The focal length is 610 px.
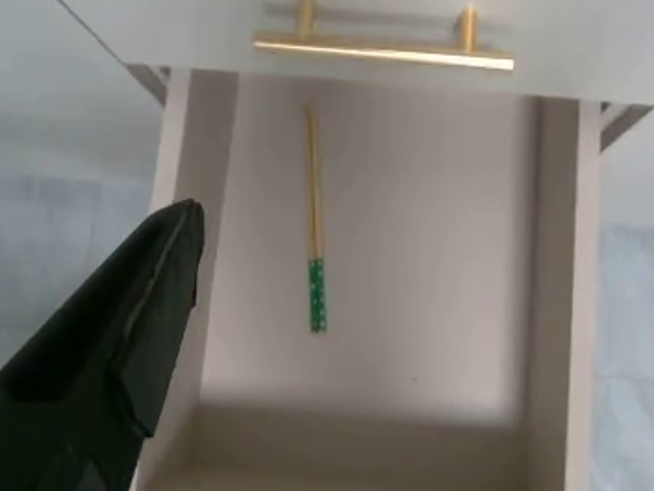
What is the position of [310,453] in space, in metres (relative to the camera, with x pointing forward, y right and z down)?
(0.604, -0.015, 0.204)

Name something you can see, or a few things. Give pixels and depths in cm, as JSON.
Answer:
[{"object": "open white drawer", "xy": [432, 339], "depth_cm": 60.2}]

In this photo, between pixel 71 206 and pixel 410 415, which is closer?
pixel 410 415

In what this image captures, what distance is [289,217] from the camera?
2.059ft

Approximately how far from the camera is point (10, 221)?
1.051m

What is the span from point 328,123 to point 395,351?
0.786 feet

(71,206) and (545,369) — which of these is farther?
(71,206)

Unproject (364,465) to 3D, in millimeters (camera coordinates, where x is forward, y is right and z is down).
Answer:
(598, 38, 217)

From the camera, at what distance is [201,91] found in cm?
53.3

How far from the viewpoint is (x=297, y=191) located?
2.049 feet

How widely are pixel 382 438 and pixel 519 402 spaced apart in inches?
5.50

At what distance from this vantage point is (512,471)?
582 mm

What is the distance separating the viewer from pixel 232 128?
2.039ft

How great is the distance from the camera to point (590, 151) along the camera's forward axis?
0.464 meters

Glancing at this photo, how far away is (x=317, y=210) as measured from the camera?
0.622m

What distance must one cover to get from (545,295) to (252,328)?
28.8cm

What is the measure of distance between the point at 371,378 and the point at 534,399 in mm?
159
